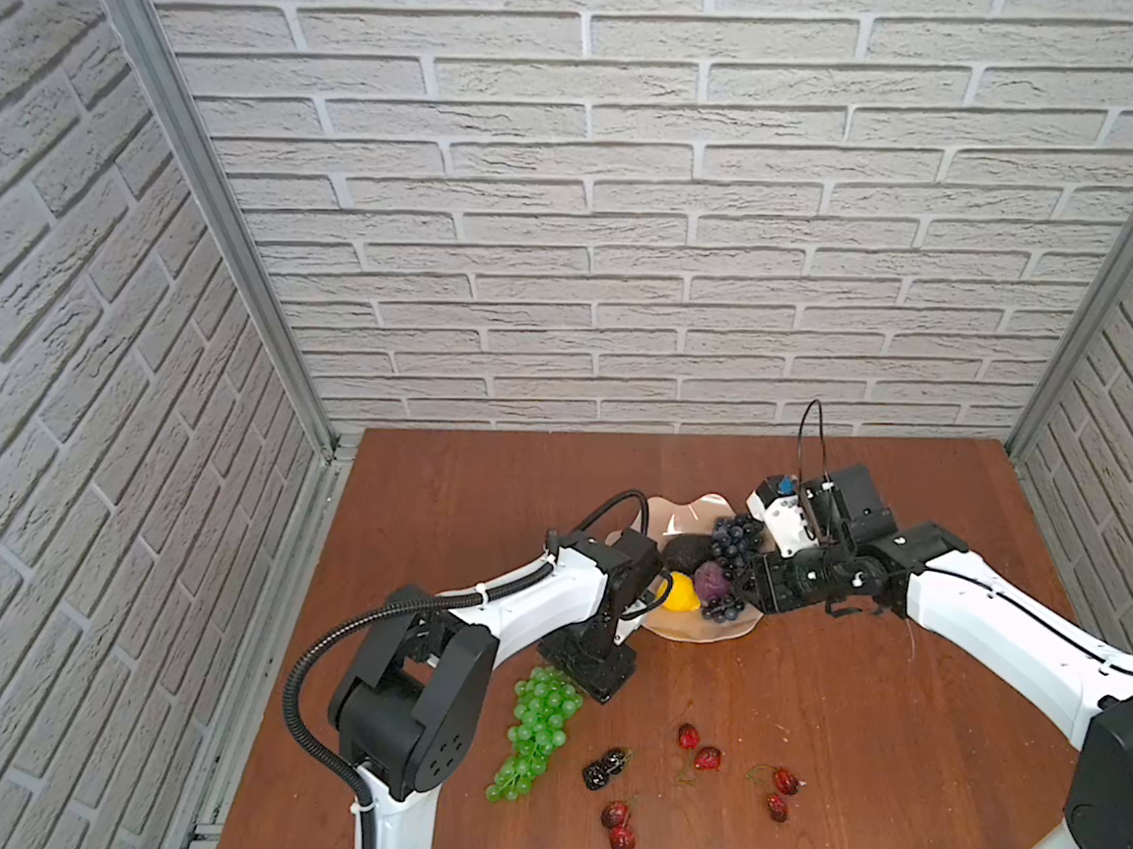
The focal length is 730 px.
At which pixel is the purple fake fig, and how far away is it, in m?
(710, 580), 1.001 m
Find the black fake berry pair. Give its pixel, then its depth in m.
(596, 774), 0.860 m
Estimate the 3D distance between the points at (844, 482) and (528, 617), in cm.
32.1
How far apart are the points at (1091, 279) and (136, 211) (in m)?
1.234
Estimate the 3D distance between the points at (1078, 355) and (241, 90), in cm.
119.2
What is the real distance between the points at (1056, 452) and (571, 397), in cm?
80.7
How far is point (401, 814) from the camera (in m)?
0.552
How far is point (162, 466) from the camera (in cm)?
83.9
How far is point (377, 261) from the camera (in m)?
1.025
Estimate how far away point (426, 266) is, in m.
1.034
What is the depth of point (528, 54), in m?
0.819
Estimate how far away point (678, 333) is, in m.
1.127
